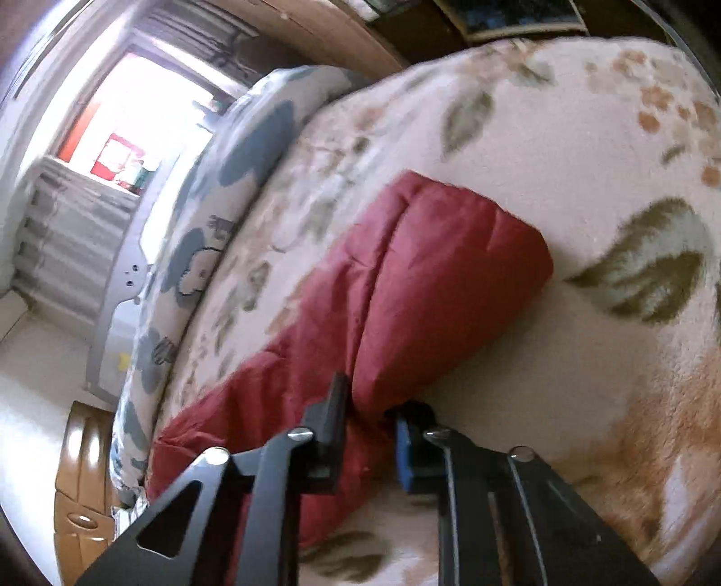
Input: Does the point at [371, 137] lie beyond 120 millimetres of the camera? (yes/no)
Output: yes
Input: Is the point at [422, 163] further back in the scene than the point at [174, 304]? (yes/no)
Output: no
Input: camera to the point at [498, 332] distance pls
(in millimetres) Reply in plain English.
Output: The point at [498, 332] sits about 96 millimetres away.
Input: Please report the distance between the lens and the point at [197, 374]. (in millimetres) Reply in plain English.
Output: 456 millimetres.
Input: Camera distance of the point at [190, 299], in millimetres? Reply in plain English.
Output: 648 millimetres, roughly.
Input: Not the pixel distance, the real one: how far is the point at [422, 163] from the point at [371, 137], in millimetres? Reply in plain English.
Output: I get 124 millimetres.
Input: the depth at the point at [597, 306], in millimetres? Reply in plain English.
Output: It's 77 millimetres away.
